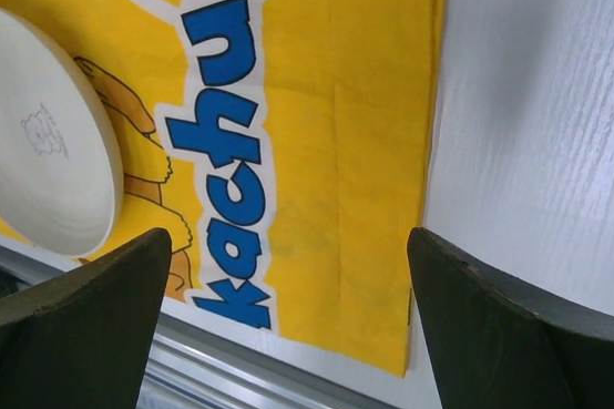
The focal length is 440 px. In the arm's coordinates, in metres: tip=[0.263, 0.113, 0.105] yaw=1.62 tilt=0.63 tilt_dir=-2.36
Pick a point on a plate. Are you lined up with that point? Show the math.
Plate: at (29, 133)
Spot straight below the gripper: (367, 152)
Error right in the image ≈ -0.279 m
Error up in the image ≈ -0.032 m, ignoring height (the point only appears above the landing spot because of the viewpoint)
Image right, in the arm's axes = (cos(yaw), sin(yaw)) = (cos(1.62), sin(1.62)) = (-0.049, 0.999)
Image up, in the arm's axes = (-sin(yaw), cos(yaw)) = (-0.999, -0.049)
Move = error right · image right + error up · image up = -0.279 · (-0.049, 0.999) + (-0.032) · (-0.999, -0.049) = (0.046, -0.277) m
Goal = tip + move = (0.263, 0.113) + (0.046, -0.277) = (0.309, -0.164) m
Distance to move = √(0.046² + (-0.277)²) = 0.281 m
Lined up (within 0.02 m)? 0.281 ≥ 0.02, so no
